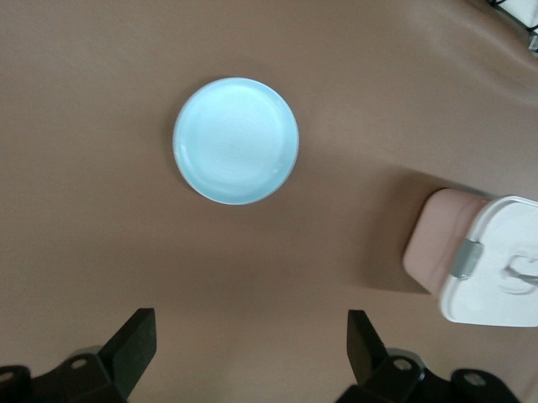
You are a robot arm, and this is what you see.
Query: How do I reposition the tool tip sideways and up or down so it's aimed at the blue plate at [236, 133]? Report lengths in cm.
Result: Move 4.3 cm to the left and 14.0 cm up.
Query: How far ahead of the fingertips is the blue plate, measured along the gripper's pointing direction? Report lengths in cm.
Result: Looks like 33.8 cm.
